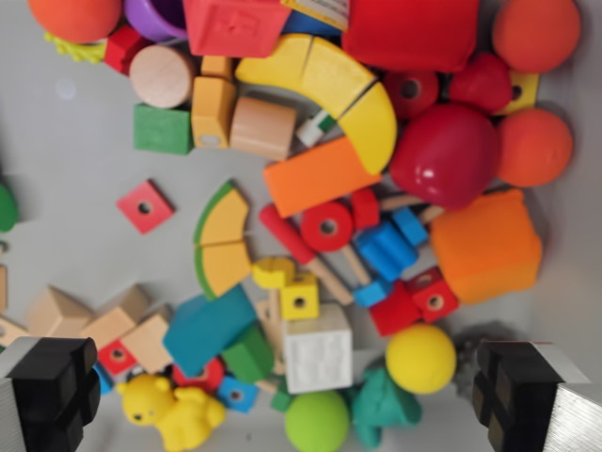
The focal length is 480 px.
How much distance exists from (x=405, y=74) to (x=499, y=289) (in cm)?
20.4

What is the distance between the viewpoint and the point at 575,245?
38.6 cm

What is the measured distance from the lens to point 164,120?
0.365 metres

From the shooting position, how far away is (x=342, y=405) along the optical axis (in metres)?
0.450

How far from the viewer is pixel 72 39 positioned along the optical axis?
13.02 inches

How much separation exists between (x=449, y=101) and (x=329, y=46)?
112 mm

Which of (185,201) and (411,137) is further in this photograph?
(185,201)

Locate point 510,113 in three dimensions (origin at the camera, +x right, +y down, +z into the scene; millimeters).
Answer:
(164, -92, 388)

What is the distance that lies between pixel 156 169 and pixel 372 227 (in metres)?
0.192

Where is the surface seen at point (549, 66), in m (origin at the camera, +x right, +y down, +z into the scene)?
(0.183, -0.122, 0.363)

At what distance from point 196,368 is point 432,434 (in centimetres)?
25.6

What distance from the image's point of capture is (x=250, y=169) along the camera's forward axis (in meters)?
0.414

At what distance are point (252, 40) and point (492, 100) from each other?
7.26 inches

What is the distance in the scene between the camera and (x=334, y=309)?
442mm

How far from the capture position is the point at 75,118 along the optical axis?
0.395 metres

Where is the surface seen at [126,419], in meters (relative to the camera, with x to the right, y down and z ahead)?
(-0.186, 0.197, 0.491)

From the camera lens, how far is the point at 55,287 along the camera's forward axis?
44.0 centimetres

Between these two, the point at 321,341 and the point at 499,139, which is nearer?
the point at 499,139

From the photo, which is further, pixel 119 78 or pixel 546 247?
pixel 546 247

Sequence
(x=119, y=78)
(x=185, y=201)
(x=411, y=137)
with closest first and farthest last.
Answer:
(x=411, y=137)
(x=119, y=78)
(x=185, y=201)

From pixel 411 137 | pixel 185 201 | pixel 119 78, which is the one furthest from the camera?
pixel 185 201

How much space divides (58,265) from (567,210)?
444mm

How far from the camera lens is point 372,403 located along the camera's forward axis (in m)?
0.437
